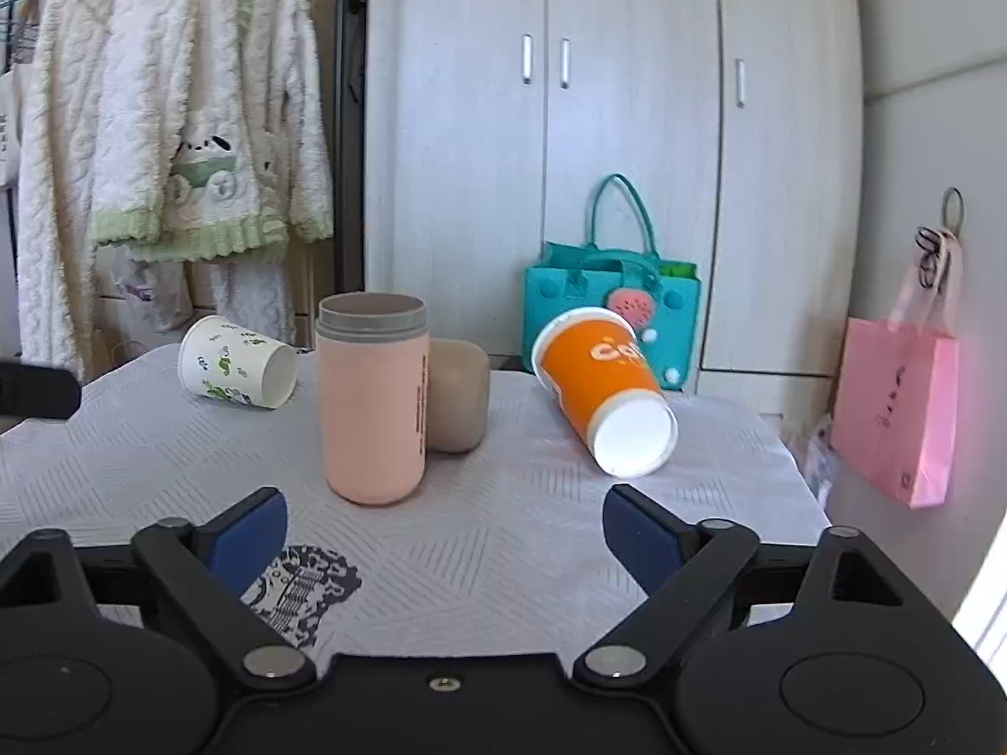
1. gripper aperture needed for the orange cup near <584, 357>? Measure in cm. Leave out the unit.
6.7
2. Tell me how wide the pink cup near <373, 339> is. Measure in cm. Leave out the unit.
5.8
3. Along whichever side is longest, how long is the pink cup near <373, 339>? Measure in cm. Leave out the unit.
11.8
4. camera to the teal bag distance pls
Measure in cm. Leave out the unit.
90.0
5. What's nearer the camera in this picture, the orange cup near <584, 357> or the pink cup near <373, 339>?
pink cup
